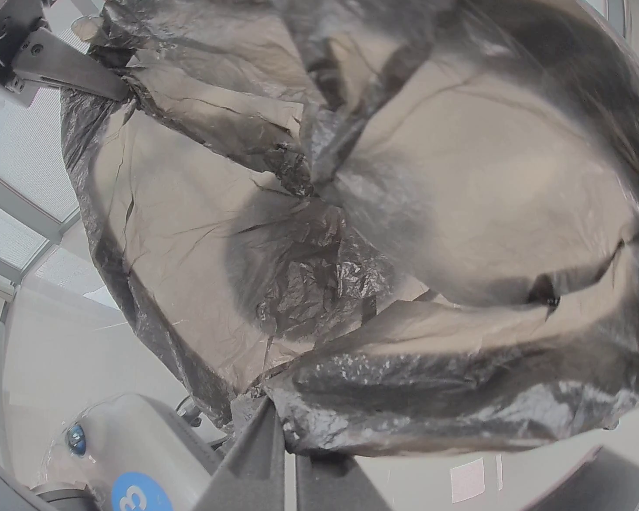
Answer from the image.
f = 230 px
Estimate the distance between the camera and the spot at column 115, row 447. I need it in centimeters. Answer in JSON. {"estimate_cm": 13.6}
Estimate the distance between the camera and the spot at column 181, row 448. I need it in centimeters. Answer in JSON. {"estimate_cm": 16.5}
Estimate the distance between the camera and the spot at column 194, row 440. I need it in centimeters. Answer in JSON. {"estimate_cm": 19.2}
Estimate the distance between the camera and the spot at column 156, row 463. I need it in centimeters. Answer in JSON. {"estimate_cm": 14.0}
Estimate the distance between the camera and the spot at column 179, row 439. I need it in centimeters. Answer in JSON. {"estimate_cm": 17.6}
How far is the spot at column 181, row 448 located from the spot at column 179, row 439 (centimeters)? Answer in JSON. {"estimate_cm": 1.3}
